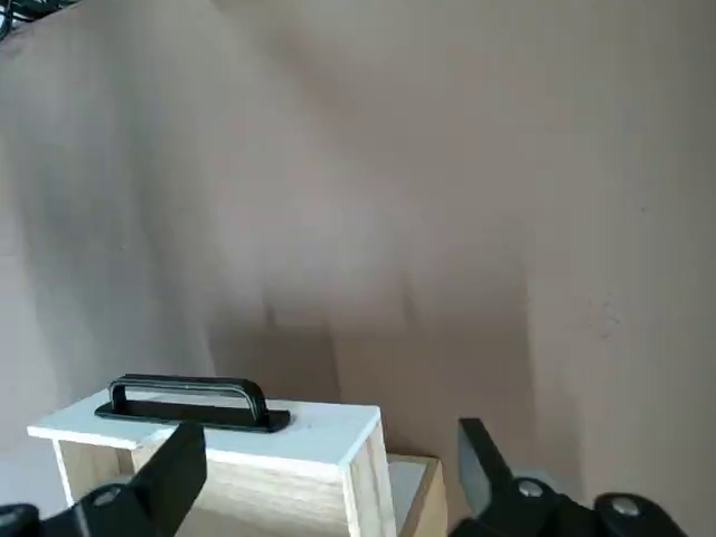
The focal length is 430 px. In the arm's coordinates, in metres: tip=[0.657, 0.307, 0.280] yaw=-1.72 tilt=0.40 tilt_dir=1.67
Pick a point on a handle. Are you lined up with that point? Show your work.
Handle: at (191, 402)
Where the gripper would land: (463, 270)
Gap right in the image ≈ -0.205 m
Gap up in the image ≈ -0.104 m
Image right, in the arm's axes = (cos(yaw), sin(yaw)) = (cos(-1.72), sin(-1.72)) = (-0.149, -0.989)
Image up, in the arm's axes = (-sin(yaw), cos(yaw)) = (0.989, -0.149)
Move = gap right * image right + gap up * image up = -0.205 * (-0.149, -0.989) + (-0.104) * (0.989, -0.149) = (-0.072, 0.218) m
Goal = tip + move = (0.657, 0.307) + (-0.072, 0.218) = (0.585, 0.525) m
Length of the move = sqrt((-0.072)^2 + 0.218^2) = 0.230 m
Lined up (within 0.02 m)? 0.230 >= 0.02, so no
